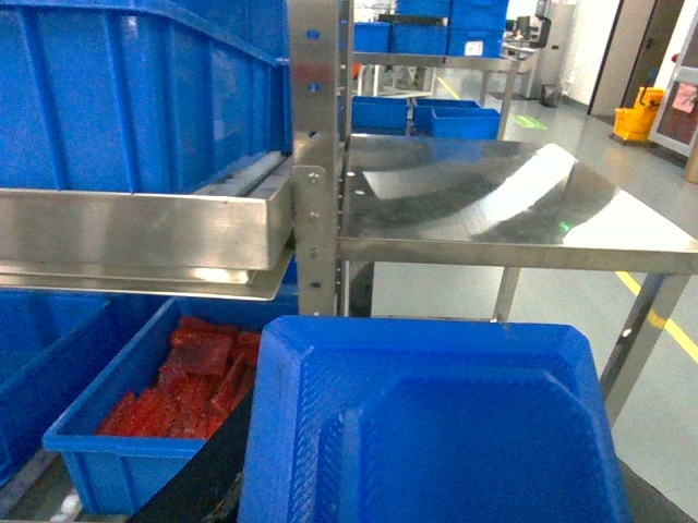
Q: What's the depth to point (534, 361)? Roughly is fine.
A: 7 centimeters
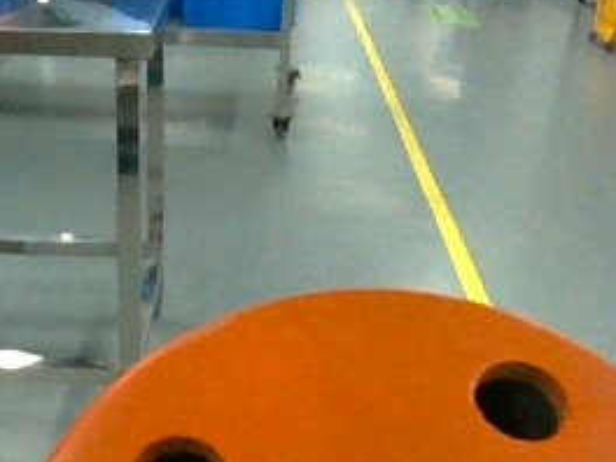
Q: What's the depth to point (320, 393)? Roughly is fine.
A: 8 centimeters
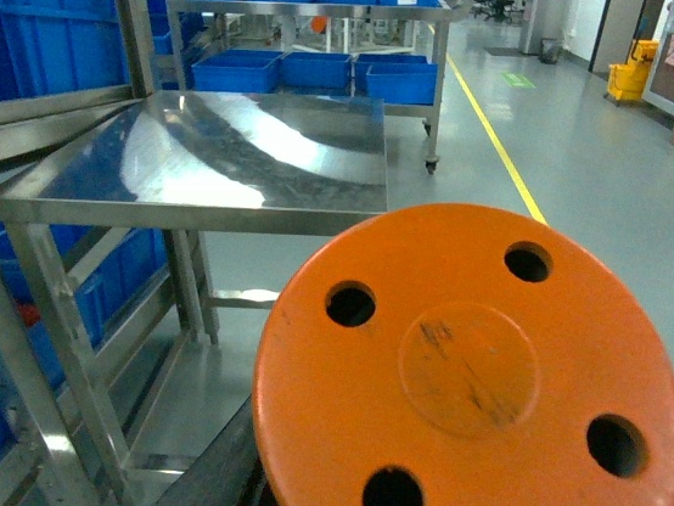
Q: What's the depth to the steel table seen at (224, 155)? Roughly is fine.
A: 83 centimeters
